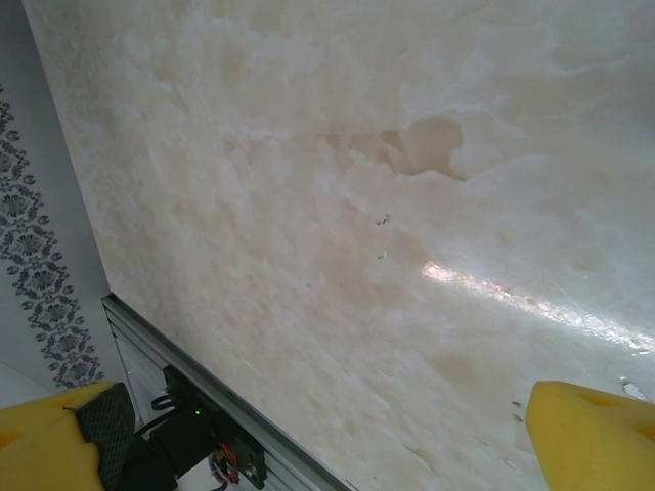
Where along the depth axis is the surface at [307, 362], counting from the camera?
Approximately 305 millimetres.
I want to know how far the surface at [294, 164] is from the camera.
Approximately 238 millimetres.
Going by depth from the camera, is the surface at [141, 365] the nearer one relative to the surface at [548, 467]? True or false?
False.
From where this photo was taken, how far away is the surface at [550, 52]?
Approximately 134 millimetres.
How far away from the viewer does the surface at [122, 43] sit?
Approximately 327 millimetres.
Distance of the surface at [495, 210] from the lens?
Approximately 165 millimetres.
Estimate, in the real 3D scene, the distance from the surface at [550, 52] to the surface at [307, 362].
Approximately 246 millimetres.
